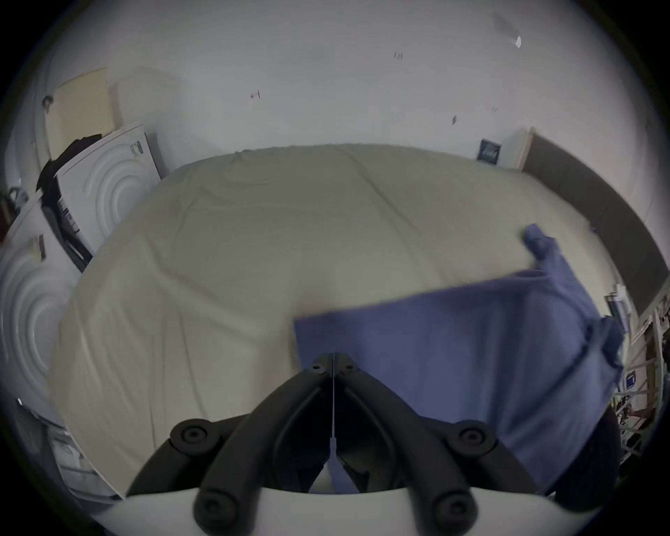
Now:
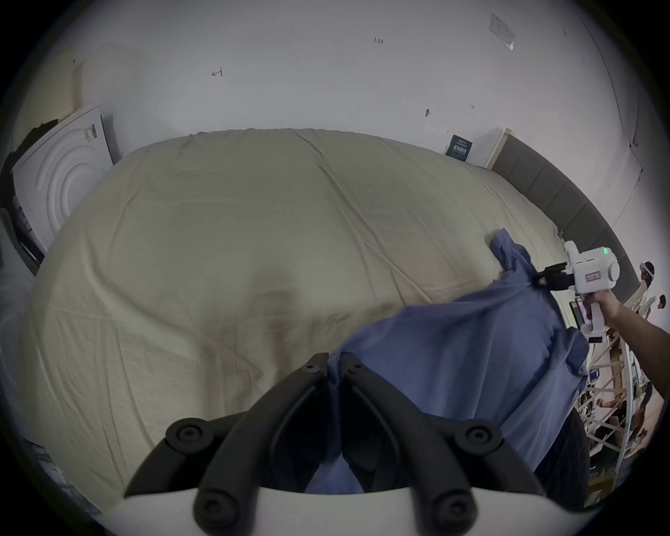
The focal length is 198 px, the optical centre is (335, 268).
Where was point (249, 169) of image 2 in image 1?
[299, 181]
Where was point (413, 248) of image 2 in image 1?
[455, 244]
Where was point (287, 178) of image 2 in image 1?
[335, 187]
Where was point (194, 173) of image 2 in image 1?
[247, 185]
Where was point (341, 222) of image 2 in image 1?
[390, 223]
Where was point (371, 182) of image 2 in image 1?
[411, 188]
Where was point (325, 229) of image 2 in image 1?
[376, 229]
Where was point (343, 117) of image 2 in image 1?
[376, 130]
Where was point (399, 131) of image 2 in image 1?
[430, 140]
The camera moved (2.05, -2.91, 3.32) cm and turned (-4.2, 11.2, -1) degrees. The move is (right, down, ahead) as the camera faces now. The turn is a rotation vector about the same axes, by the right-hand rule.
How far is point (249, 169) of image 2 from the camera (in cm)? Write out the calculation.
Same point in image 1: (299, 181)
Lens distortion: too large to triangulate
Depth ≈ 36.8 cm
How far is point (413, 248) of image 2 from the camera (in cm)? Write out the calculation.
Same point in image 1: (455, 244)
Lens distortion: too large to triangulate
Depth ≈ 28.7 cm
